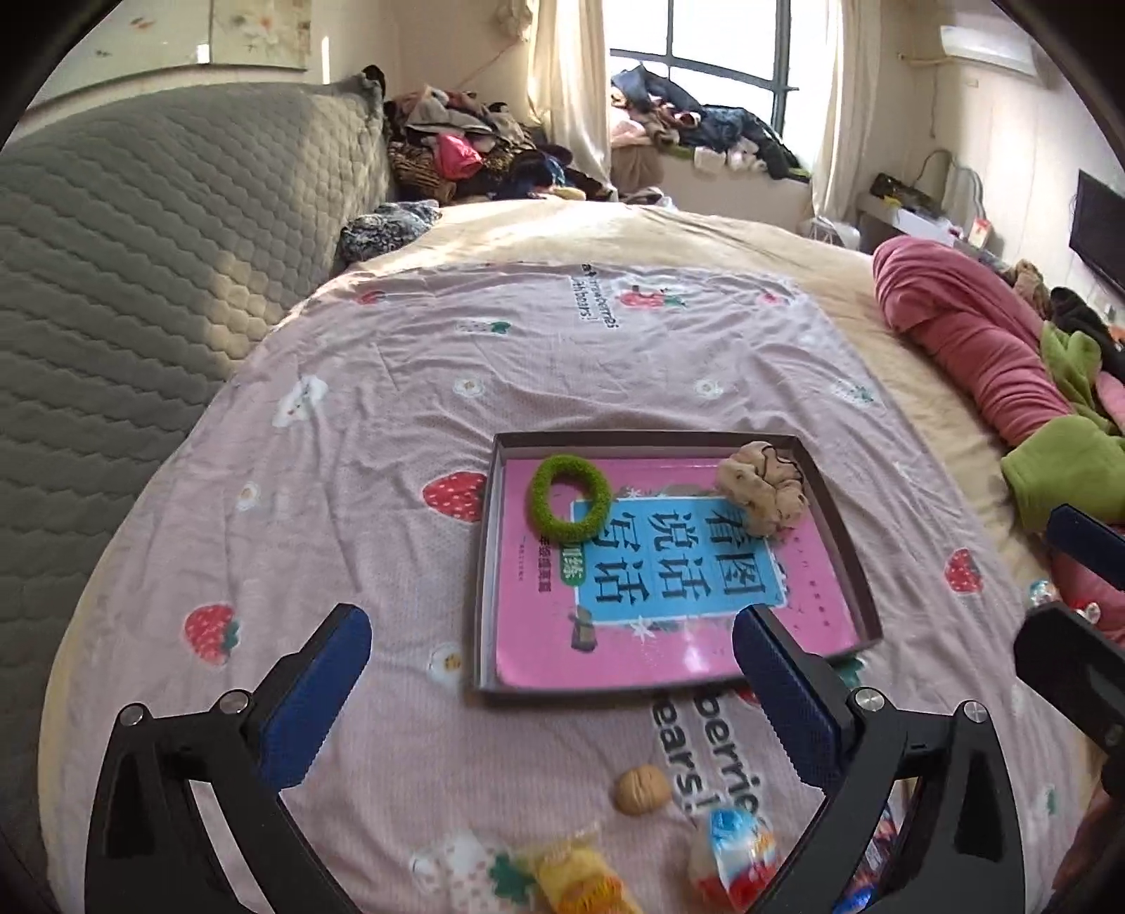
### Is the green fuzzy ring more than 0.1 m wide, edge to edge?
no

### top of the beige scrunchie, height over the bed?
It reaches 0.053 m.

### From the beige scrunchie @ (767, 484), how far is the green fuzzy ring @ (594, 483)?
Around 0.145 m.

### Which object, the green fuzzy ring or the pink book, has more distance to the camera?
It would be the green fuzzy ring.

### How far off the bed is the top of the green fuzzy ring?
It reaches 0.017 m.

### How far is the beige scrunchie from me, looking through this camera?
The beige scrunchie sits about 0.319 m away.

